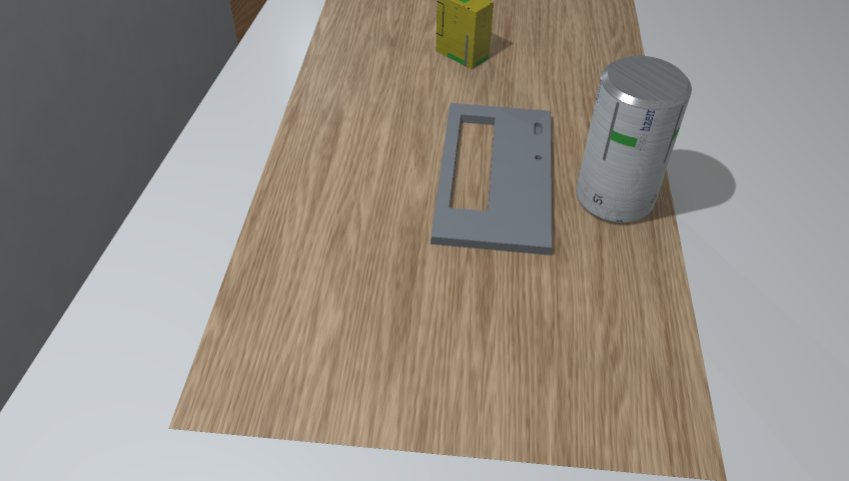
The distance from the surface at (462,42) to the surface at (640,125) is 271 mm.
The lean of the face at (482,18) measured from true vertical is 0°.
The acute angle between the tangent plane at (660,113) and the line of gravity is 2°.
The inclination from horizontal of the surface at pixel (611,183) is 90°.
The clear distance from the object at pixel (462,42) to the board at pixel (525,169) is 71 mm.
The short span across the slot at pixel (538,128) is 7 mm.
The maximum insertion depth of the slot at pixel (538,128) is 5 mm.
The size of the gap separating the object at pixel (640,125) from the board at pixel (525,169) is 22 mm.
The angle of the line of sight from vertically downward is 44°.
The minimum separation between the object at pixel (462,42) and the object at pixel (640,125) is 188 mm.
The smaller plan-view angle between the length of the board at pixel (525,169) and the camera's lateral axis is 84°.
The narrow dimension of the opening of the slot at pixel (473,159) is 32 mm.
